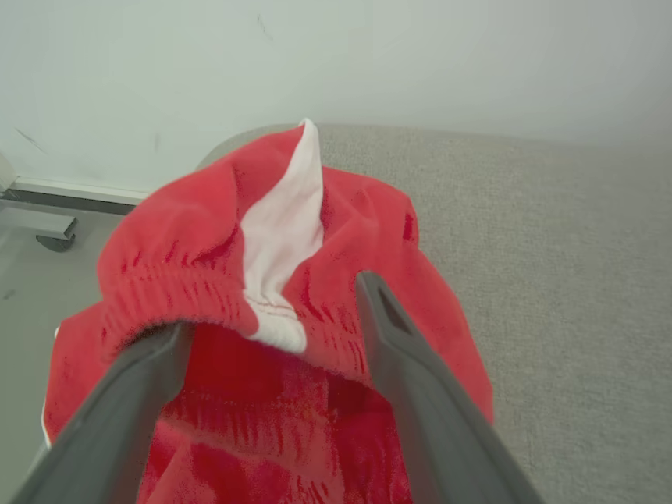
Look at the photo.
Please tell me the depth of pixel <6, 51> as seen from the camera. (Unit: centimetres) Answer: 48.2
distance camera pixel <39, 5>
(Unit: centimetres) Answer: 43.4
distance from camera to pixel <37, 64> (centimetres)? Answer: 49.4
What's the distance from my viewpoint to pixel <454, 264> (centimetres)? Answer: 25.7
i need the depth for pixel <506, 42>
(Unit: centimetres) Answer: 41.7
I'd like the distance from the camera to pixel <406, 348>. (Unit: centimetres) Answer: 8.7
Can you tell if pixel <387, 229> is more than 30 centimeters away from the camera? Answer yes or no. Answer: No.
